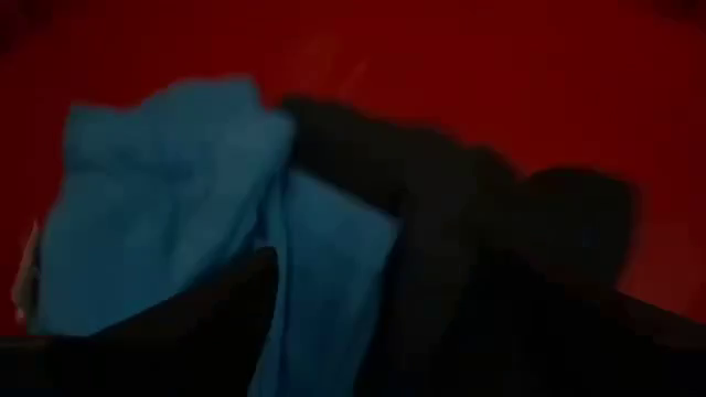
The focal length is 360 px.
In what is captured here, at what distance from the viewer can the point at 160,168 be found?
0.509 ft

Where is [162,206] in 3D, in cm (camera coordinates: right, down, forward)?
(-8.1, 0.3, 14.9)

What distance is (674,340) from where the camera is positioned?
0.06m

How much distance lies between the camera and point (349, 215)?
149mm

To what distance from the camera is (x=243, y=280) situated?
82 mm

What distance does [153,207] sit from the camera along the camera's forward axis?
149 millimetres

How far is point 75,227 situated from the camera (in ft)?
0.47

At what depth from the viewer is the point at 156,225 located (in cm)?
14.5

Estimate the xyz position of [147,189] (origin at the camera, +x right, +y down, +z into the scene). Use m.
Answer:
(-0.089, -0.005, 0.153)

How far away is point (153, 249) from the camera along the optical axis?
141 millimetres

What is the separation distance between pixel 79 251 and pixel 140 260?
26 mm

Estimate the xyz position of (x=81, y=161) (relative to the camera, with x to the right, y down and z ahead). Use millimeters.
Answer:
(-122, -17, 157)

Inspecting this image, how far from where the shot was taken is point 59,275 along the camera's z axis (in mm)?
137

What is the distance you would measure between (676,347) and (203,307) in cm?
8.0

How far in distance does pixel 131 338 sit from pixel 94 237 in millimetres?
112
